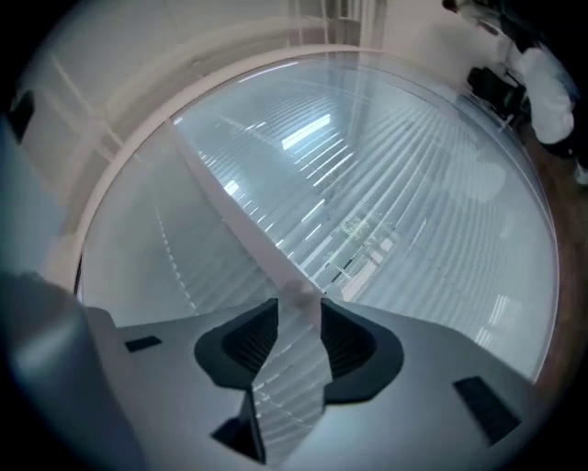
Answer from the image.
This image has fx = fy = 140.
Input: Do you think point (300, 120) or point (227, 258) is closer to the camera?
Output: point (227, 258)
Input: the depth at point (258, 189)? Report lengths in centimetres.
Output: 25.0
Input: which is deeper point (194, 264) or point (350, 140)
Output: point (350, 140)
